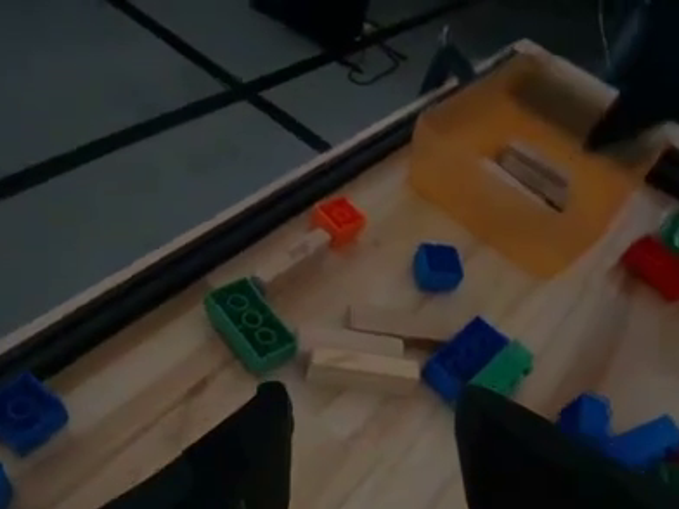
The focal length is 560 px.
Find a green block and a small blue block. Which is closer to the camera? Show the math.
Green block: pixel (250, 328), depth ≈ 36.5 cm
Small blue block: pixel (23, 414), depth ≈ 29.7 cm
Comparison: 29.7 < 36.5
Closer: small blue block
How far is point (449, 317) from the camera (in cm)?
44.3
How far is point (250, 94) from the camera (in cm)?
202.9
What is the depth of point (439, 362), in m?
0.39
